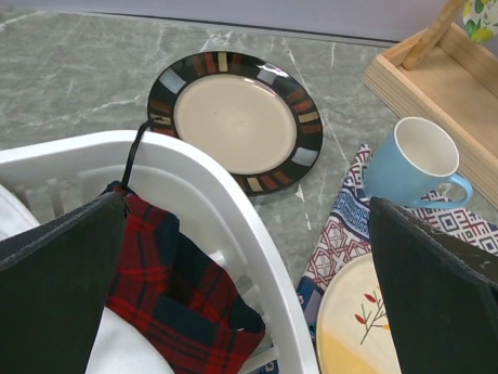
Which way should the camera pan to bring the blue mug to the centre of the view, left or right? Right.
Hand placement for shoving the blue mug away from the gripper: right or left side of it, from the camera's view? Left.
